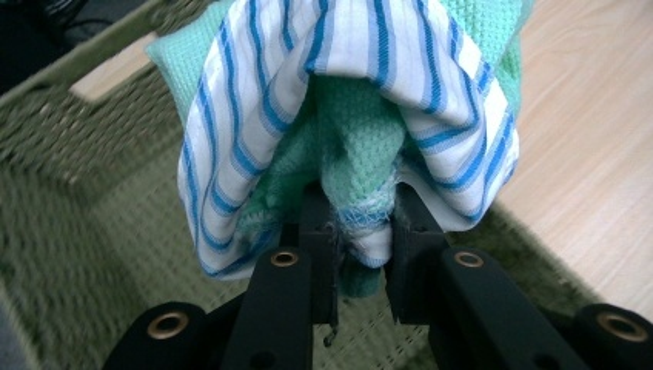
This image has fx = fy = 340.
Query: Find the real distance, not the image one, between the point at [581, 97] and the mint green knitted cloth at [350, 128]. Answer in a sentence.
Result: The distance is about 35.2 centimetres.
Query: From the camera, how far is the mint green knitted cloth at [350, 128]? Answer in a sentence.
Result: The depth is 8.1 centimetres.
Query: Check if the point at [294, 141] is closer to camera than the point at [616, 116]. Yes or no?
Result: Yes
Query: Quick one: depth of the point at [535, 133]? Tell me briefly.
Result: Somewhere near 31.9 centimetres.
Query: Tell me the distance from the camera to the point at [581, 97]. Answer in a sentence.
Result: The depth is 32.5 centimetres.
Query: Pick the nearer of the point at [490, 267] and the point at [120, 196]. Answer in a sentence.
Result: The nearer one is the point at [490, 267].
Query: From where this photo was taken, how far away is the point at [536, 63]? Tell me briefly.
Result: Around 33.9 centimetres.
